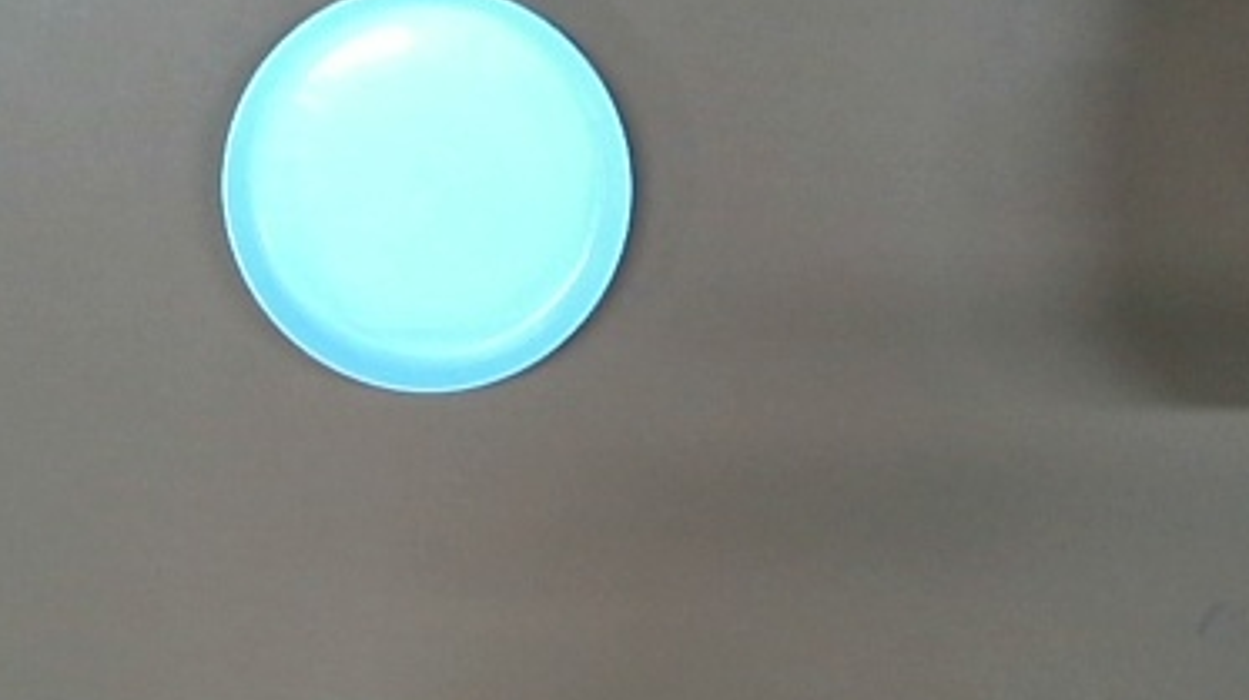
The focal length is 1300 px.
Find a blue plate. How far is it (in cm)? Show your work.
Position in the image: (430, 172)
Edge pixels: (226, 187), (631, 187)
Apparent size = 631 - 226 = 405 px
Real size ~ 18.4 cm
Distance from the camera = focal length * real size / apparent size = 1300 * 18.4 / 405 = 59.1 cm
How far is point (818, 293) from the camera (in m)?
0.613
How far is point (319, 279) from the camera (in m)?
0.607
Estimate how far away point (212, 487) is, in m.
0.628
